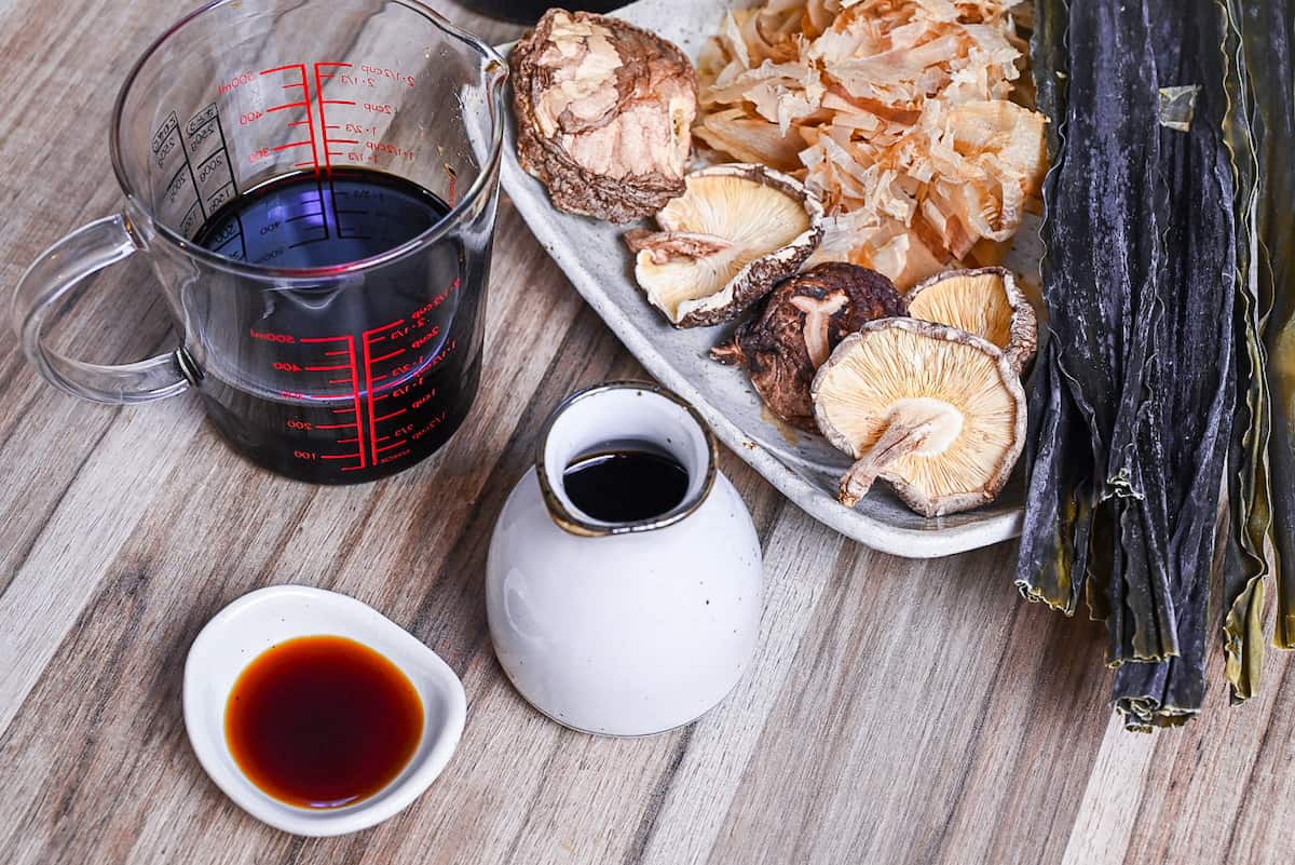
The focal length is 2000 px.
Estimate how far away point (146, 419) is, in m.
0.571
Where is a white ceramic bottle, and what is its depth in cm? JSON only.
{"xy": [623, 577], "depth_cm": 47.8}
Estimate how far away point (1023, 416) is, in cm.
53.5
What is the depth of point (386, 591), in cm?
54.8
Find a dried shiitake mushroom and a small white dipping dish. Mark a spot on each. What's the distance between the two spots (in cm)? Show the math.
Dried shiitake mushroom: at (602, 112), depth ≈ 57.3 cm
Small white dipping dish: at (303, 622), depth ≈ 52.2 cm
Offset across the image ≈ 16.1 cm
Depth offset = 57.3 − 52.2 = 5.1 cm
Total distance = √(offset across the image² + depth offset²) = √(16.1² + 5.1²) = 16.9 cm
